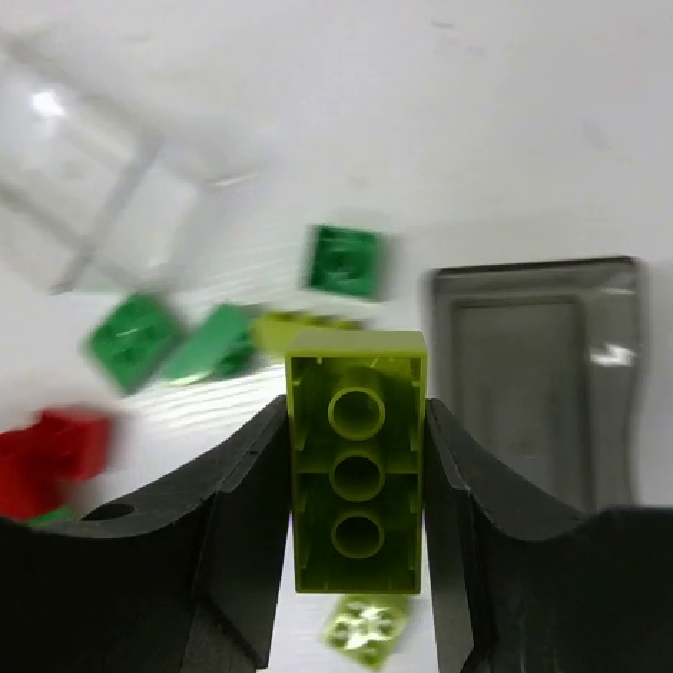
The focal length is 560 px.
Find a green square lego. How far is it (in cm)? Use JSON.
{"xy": [141, 332], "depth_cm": 28.0}
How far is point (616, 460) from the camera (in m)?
0.265
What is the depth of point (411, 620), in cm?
27.7
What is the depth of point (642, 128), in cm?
26.8
